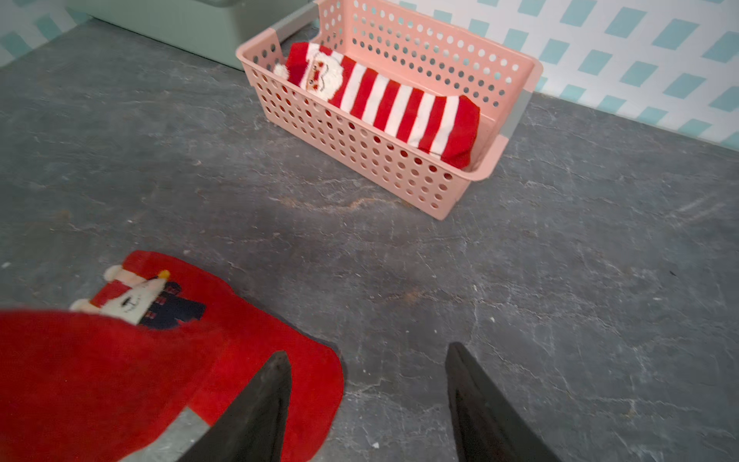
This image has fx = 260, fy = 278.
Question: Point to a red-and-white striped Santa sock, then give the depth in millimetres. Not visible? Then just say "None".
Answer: (392, 104), 311 millimetres

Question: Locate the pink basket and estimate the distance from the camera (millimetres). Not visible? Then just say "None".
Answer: (360, 159), 294 millimetres

